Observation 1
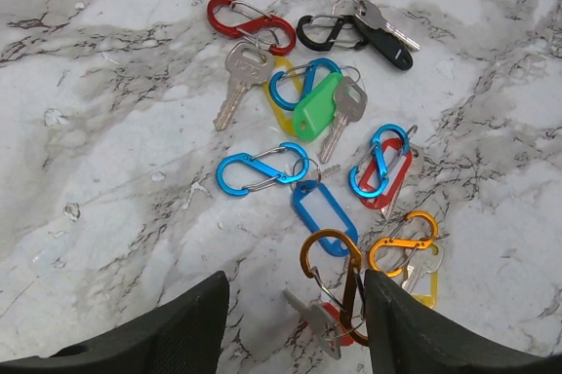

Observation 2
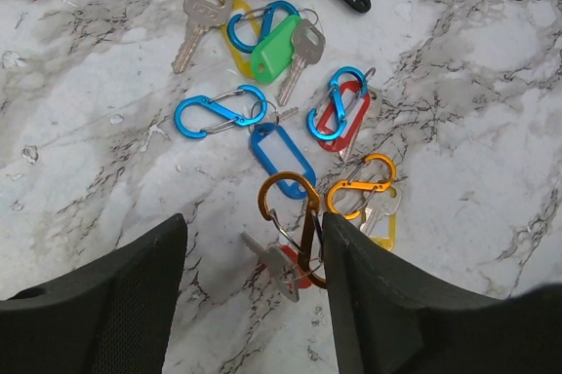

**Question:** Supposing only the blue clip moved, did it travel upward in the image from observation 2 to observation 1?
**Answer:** no

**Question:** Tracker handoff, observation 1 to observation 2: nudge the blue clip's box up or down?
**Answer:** up

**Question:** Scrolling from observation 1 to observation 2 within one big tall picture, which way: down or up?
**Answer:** down

